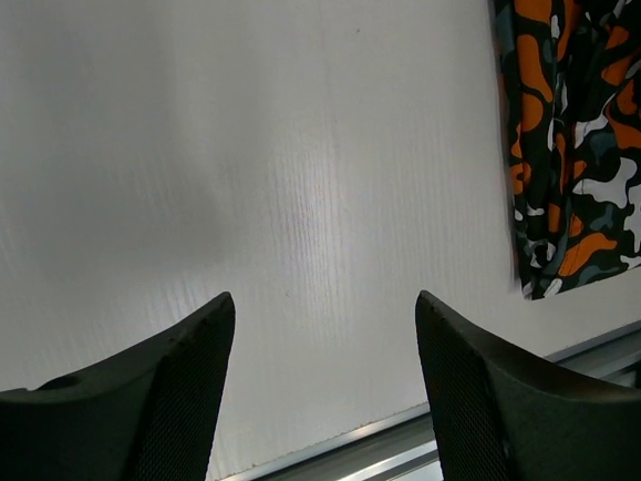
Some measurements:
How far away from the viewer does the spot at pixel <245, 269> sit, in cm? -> 20.9 cm.
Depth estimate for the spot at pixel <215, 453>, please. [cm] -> Its depth is about 21.9 cm.
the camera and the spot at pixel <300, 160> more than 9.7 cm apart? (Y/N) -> Y
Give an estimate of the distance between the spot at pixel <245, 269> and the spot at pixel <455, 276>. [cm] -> Just about 13.5 cm.
